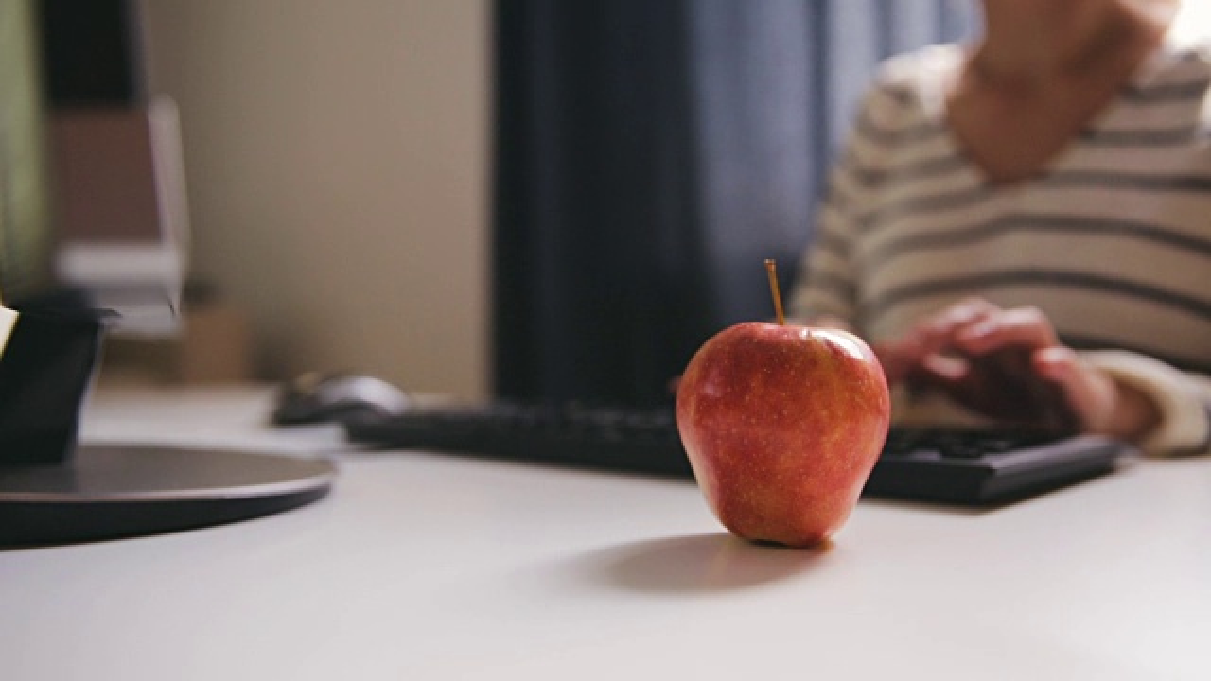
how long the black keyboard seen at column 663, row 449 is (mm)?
approx. 374 millimetres
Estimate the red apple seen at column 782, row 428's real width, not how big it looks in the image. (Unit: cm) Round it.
approx. 8 centimetres
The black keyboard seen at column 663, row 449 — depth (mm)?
approx. 840 millimetres
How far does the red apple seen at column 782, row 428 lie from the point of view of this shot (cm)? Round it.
approx. 67 centimetres
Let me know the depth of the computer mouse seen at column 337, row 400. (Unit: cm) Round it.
approx. 112 centimetres
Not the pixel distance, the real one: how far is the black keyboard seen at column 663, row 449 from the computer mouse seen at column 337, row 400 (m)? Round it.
approx. 0.34 metres
